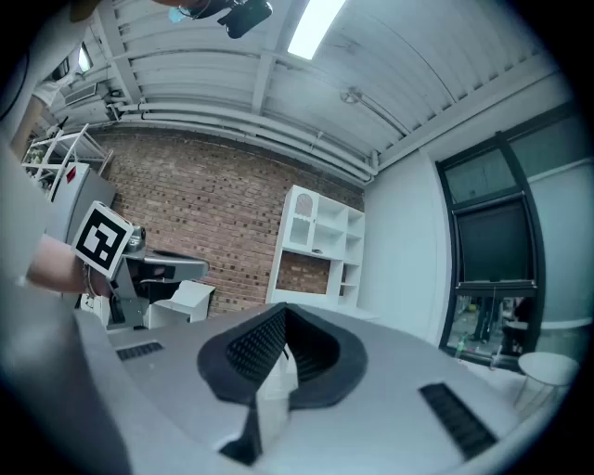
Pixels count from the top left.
Question: Say the depth of point <259, 264>.
Answer: 1.44m

Question: Identify the one closer to the camera: point <333, 164> or point <287, 306>.
Answer: Point <287, 306>

Question: Estimate the distance between the camera and point <213, 130>.
Answer: 1.32m

Question: For this image, determine the depth of point <177, 295>.
Answer: 0.82m

Question: Give the range difference of point <404, 137> relative to point <182, 293>.
Answer: 0.45m

Question: How much distance lies between point <333, 164> and point <287, 306>, point to point?
Answer: 2.07m

